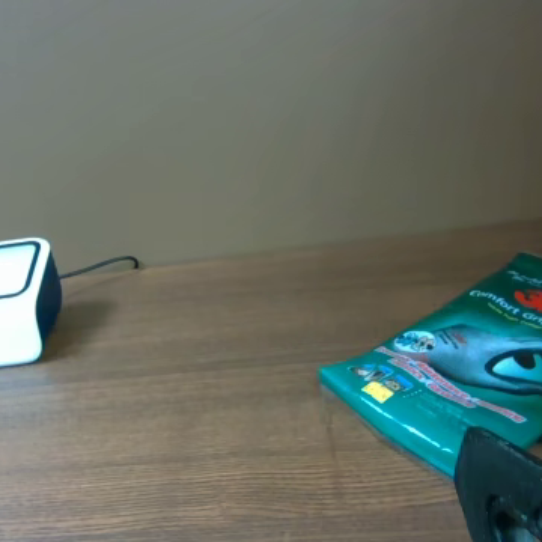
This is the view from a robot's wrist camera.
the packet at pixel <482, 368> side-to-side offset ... 19.2 cm to the right
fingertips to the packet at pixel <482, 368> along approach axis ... 22.8 cm
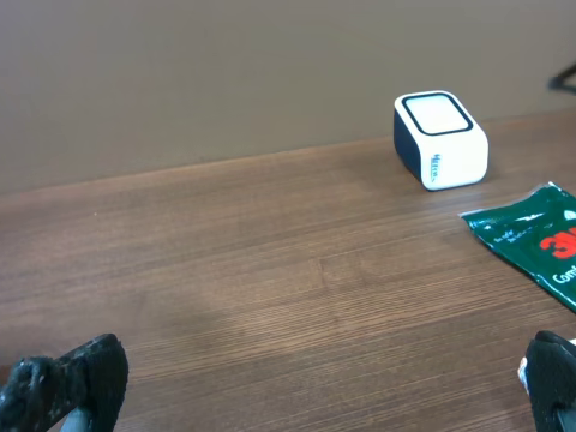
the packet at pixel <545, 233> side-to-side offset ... 20.9 cm to the right
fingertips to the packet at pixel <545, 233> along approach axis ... 26.0 cm
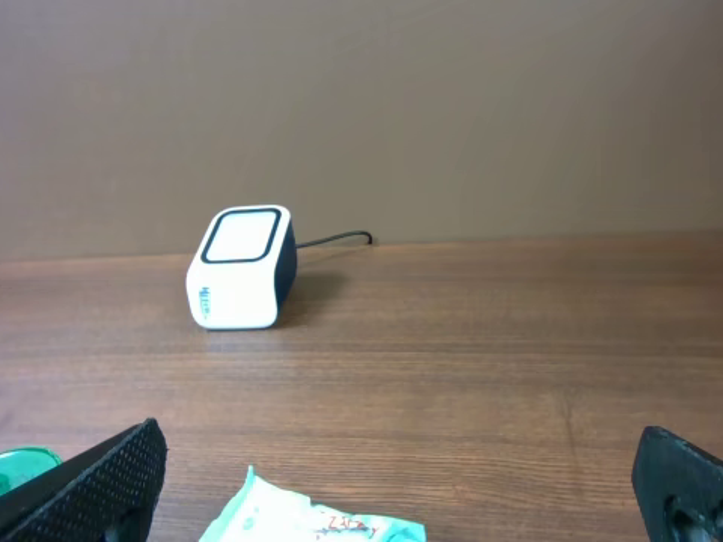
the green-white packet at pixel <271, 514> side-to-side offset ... 6.8 cm to the left
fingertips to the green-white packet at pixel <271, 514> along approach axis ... 10.8 cm
